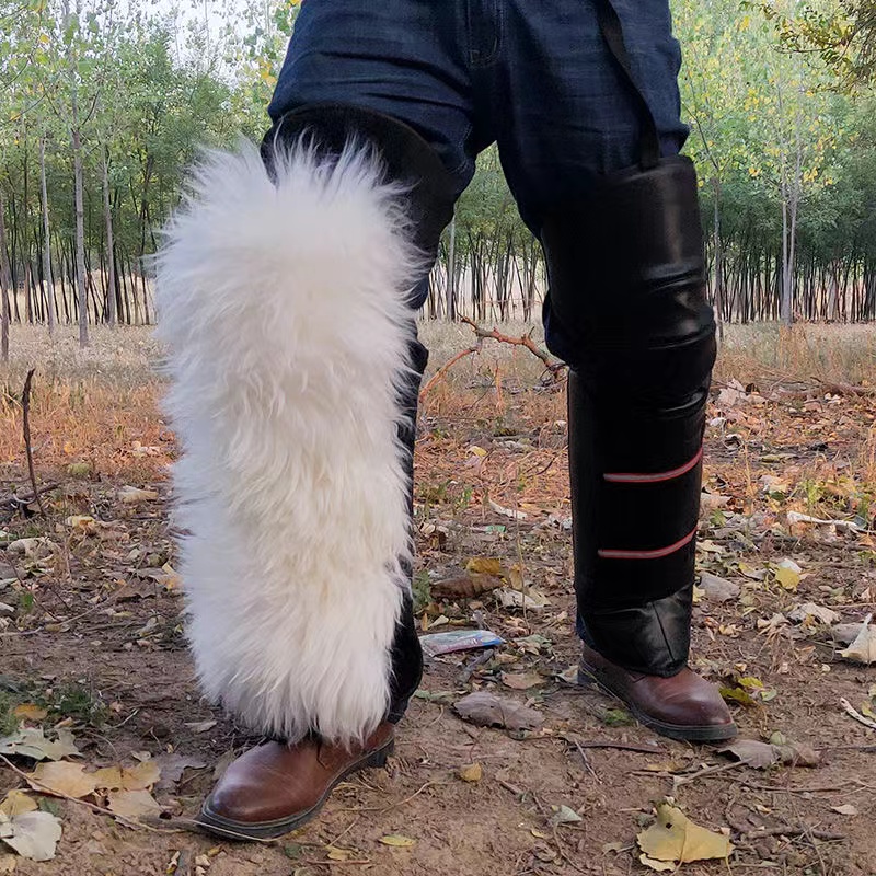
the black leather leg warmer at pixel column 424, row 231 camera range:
1.58 m.
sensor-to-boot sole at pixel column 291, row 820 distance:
1.53 m.
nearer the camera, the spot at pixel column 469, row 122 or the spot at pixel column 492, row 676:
The spot at pixel column 469, row 122.
